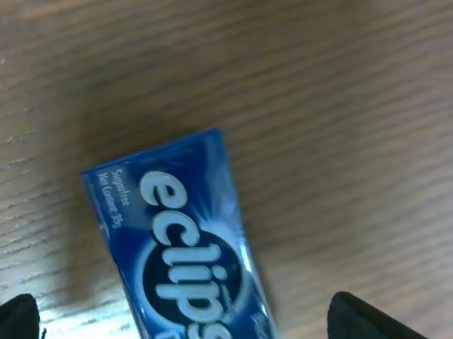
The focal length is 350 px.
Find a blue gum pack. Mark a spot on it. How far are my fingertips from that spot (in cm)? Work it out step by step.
Where the fingertips would meet: at (177, 321), depth: about 9.5 cm
Blue gum pack: at (182, 269), depth: about 9.2 cm
Ahead = object depth - fingertip depth = 9.2 - 9.5 = -0.3 cm
Right of the fingertips: about 0.1 cm
Down from the fingertips: about -1.5 cm
Total distance = sqrt(ahead^2 + right^2 + down^2) = sqrt((-0.3)^2 + 0.1^2 + (-1.5)^2) = 1.5 cm
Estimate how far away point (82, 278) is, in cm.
11.4
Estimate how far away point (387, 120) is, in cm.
11.2
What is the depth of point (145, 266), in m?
0.092
